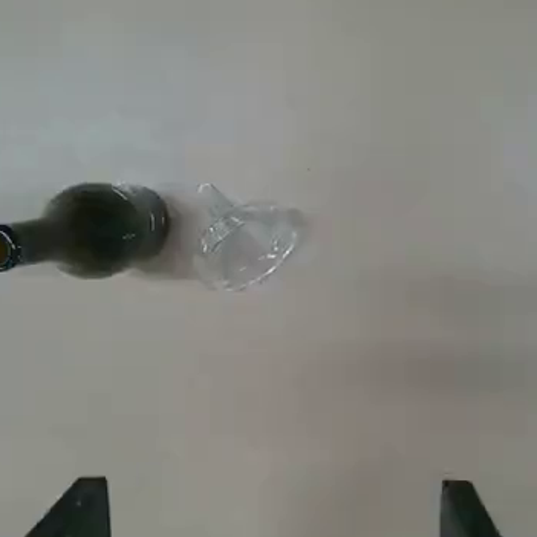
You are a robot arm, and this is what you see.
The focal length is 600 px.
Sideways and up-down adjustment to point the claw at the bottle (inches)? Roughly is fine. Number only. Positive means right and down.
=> -7, -3
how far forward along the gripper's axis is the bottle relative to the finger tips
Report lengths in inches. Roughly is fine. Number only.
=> 13
